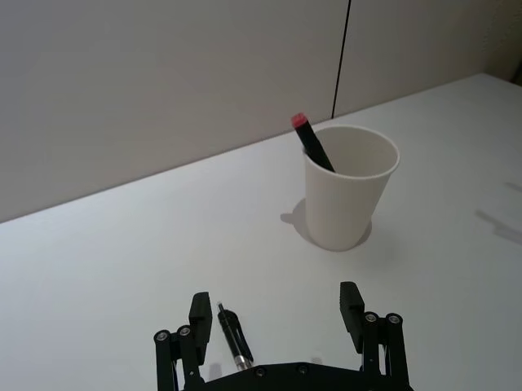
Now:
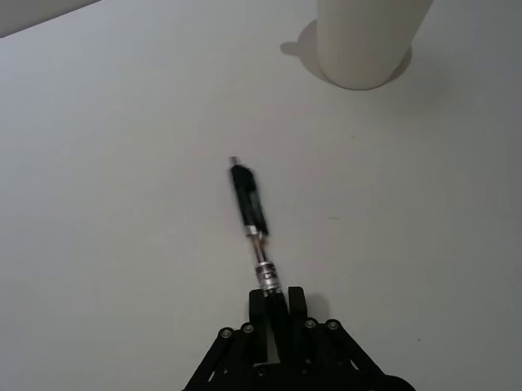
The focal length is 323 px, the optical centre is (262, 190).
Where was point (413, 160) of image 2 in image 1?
[376, 306]
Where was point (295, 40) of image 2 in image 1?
[291, 212]
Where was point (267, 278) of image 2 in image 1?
out of view
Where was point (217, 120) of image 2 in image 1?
[234, 270]
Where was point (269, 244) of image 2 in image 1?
hidden
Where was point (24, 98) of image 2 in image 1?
[94, 246]
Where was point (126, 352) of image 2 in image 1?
out of view
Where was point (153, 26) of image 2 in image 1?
[191, 197]
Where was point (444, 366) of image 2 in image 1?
out of view
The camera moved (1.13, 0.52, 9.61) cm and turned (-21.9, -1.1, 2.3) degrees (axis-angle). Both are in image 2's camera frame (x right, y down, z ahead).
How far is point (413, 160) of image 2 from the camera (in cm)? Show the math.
In image 1: (376, 306)
Lens distortion: small
Without the rotation = (376, 306) rotated by (21.9, 1.1, -2.3) degrees = (378, 174)
Parallax in x = 378 - 413 = -35 px
Pixels from centre = 378 - 262 = 116 px
Depth = (focal length * move right - pixels from centre * move ahead) / parallax = (323 * 1.13 - 116 * 9.61) / (-35) = (364.99 - 1114.76) / (-35) = -749.77 / (-35) = 21.4 cm
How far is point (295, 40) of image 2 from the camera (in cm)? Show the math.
In image 1: (291, 212)
Lens distortion: small
Without the rotation = (291, 212) rotated by (21.9, 1.1, -2.3) degrees = (297, 84)
Parallax in y = 84 - 40 = 44 px
Pixels from centre = 84 - 190 = -106 px
Depth = (focal length * move down - pixels from centre * move ahead) / parallax = (323 * 0.52 - (-106) * 9.61) / 44 = (167.96 - (-1018.66)) / 44 = 1186.62 / 44 = 27.0 cm
